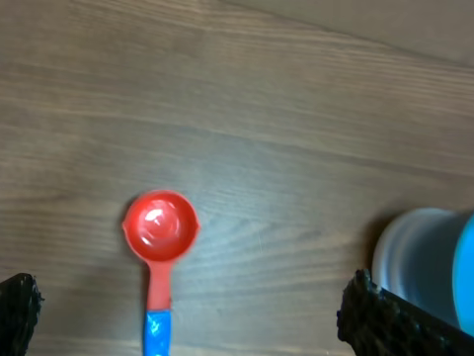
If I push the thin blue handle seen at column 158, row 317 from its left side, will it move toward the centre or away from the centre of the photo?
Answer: Toward the centre
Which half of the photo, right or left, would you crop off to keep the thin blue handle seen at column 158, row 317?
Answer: Right
